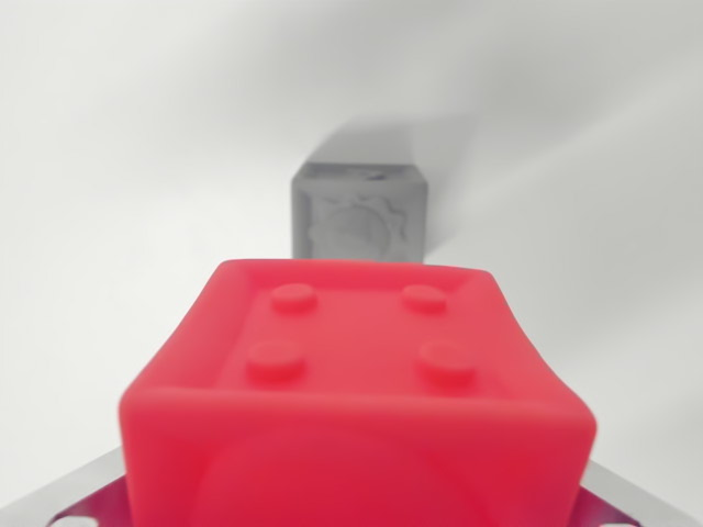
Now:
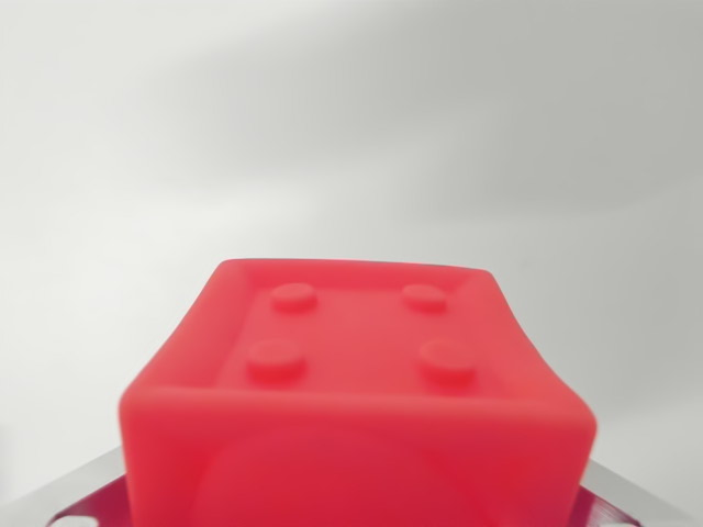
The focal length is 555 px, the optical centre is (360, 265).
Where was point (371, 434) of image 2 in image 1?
moved
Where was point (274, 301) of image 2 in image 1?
moved
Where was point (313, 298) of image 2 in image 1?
moved
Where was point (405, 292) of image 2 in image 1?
moved
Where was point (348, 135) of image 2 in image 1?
out of view
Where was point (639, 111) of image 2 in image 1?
out of view
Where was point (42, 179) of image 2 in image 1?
out of view
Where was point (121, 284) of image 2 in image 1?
out of view
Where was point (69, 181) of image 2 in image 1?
out of view
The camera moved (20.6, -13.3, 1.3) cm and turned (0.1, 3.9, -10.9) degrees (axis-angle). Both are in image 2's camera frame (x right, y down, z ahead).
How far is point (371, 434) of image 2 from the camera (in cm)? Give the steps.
Match in image 1: it moved, so can't triangulate
Depth: about 6.6 cm
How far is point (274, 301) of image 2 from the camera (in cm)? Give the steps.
Match in image 1: it moved, so can't triangulate
Depth: about 8.8 cm
